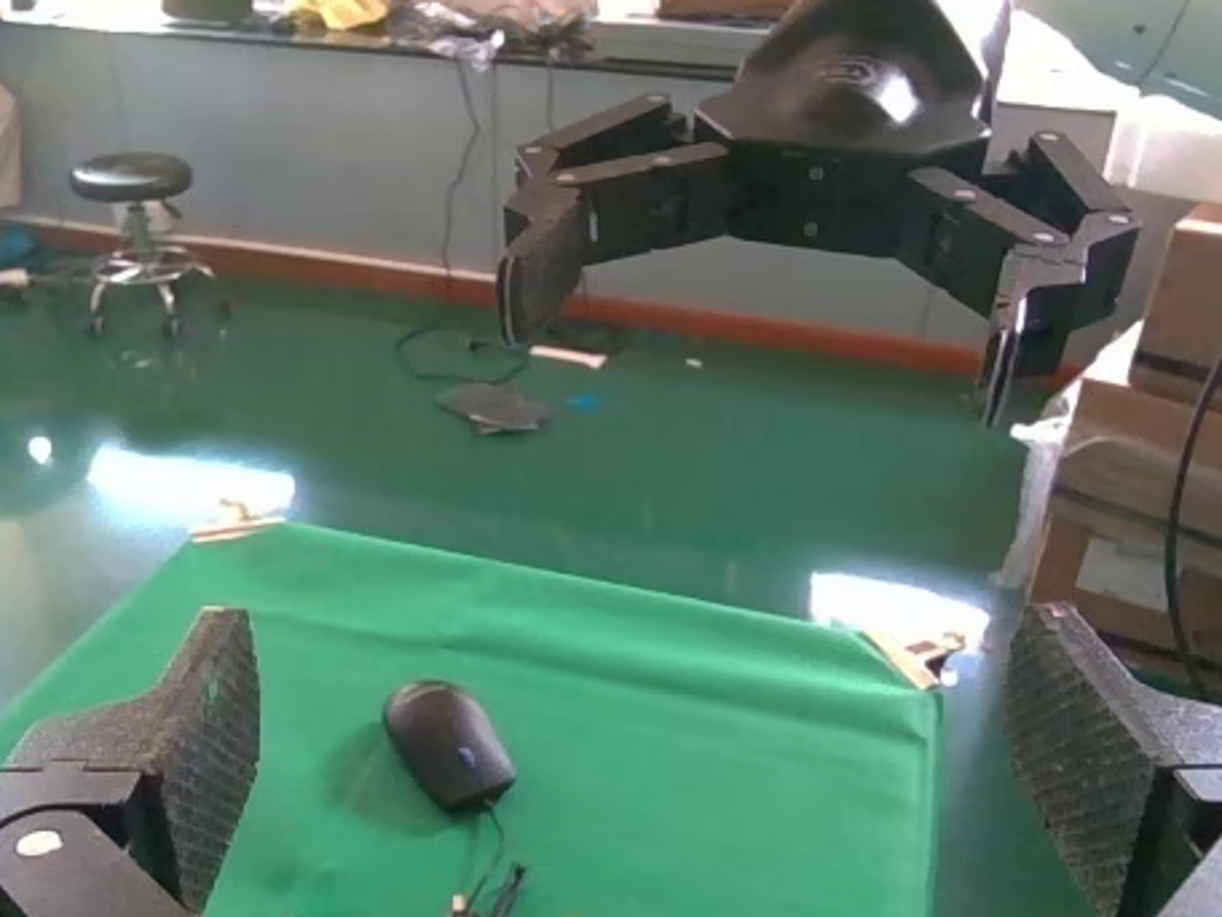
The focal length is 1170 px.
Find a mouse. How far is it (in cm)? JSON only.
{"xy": [438, 719], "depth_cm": 74.0}
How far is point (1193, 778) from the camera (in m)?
0.115
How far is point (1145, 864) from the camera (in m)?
0.121
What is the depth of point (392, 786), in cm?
73.0
